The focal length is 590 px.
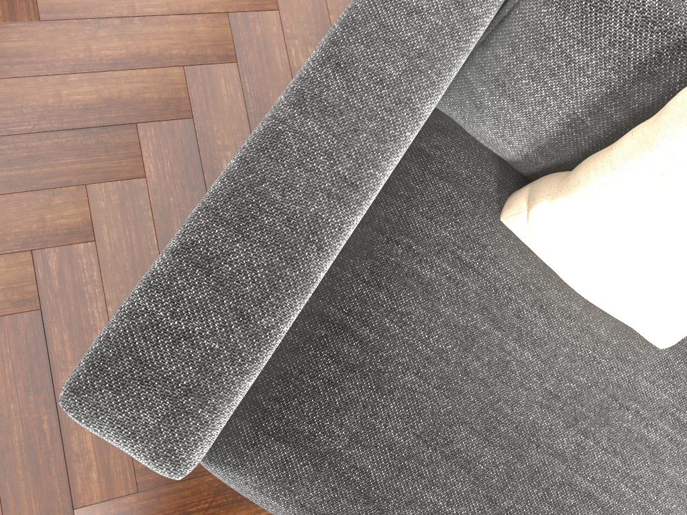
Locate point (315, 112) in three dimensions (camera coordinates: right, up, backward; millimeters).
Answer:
(-40, 227, -856)

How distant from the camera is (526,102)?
42.9 inches

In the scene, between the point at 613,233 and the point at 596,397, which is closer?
the point at 613,233

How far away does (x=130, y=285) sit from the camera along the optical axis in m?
1.38

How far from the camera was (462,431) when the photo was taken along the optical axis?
113 cm

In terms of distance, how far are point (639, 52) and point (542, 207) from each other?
30 centimetres

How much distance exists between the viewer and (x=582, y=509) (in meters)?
1.18

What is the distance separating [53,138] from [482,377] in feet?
3.58

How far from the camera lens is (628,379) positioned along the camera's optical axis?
1.25 m

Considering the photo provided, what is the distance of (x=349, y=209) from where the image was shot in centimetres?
85

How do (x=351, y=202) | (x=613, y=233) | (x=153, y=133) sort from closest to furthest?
(x=351, y=202), (x=613, y=233), (x=153, y=133)

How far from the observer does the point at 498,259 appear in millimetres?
1206

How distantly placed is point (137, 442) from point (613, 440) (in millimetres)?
950

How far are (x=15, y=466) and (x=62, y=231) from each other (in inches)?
20.3

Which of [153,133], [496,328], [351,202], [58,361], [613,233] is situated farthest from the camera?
[153,133]

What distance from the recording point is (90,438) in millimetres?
1312

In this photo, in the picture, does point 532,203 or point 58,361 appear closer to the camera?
point 532,203

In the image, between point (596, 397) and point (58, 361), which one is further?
point (58, 361)

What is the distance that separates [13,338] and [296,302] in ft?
2.68

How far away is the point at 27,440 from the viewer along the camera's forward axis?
50.3 inches

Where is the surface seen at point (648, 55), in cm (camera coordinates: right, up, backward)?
(49, 34, -95)

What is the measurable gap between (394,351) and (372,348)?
0.04 metres

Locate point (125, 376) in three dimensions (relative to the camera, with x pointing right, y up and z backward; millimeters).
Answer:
(-272, -132, -742)
